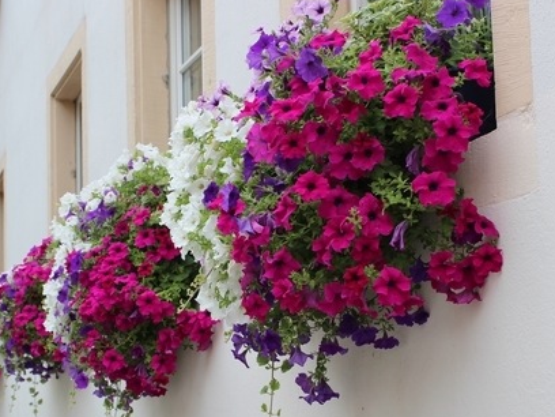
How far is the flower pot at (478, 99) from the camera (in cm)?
256.8
